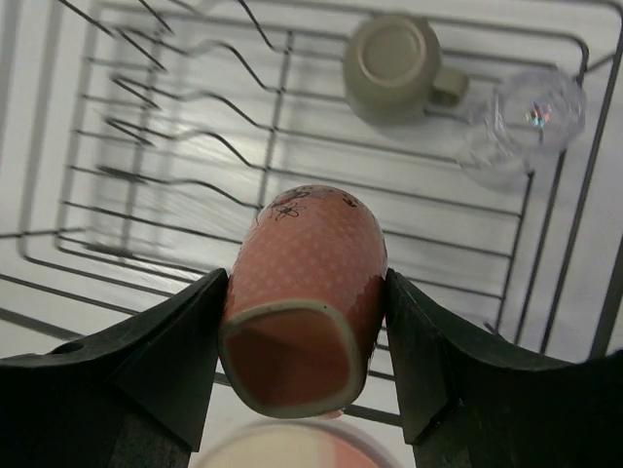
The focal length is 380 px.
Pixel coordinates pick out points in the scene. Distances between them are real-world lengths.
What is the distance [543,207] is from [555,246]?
31 millimetres

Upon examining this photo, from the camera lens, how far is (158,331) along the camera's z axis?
0.088 meters

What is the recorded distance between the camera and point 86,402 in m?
0.061

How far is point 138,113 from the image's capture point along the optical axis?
34.5 cm

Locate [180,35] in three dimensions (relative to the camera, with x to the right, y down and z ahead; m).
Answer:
(-0.122, -0.173, 0.335)

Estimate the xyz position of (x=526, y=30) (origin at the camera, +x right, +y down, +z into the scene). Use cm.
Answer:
(15.9, -15.5, 29.2)

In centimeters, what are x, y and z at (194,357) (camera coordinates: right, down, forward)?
(-3.6, 3.6, 11.0)

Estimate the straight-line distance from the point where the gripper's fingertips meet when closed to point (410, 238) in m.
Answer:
0.178

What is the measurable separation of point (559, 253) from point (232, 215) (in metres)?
0.264

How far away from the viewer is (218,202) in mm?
334

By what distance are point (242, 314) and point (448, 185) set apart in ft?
0.774

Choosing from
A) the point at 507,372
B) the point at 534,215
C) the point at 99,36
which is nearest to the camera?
the point at 507,372

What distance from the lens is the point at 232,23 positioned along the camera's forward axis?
0.327 metres

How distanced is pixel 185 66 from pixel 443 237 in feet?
0.868

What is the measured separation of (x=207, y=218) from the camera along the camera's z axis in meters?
0.336

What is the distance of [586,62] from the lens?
0.930 ft

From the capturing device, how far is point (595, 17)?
28.5cm

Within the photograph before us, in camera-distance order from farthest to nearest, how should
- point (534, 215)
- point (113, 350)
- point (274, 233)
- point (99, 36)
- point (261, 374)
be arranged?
point (99, 36)
point (534, 215)
point (274, 233)
point (261, 374)
point (113, 350)

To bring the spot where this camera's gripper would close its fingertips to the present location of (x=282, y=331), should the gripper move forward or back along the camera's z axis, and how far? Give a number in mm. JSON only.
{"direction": "back", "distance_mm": 37}

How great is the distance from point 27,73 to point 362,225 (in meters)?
0.396

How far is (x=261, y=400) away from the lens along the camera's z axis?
0.121 m

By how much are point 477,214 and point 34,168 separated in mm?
406

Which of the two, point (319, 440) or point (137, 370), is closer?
point (137, 370)

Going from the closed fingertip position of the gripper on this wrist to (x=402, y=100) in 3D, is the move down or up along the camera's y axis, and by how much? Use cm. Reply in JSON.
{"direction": "up", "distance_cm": 10.0}

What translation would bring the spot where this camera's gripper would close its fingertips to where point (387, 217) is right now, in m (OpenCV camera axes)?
(0.061, -0.030, 0.162)

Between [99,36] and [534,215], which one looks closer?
[534,215]

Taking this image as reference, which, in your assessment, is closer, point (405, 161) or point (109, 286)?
point (405, 161)
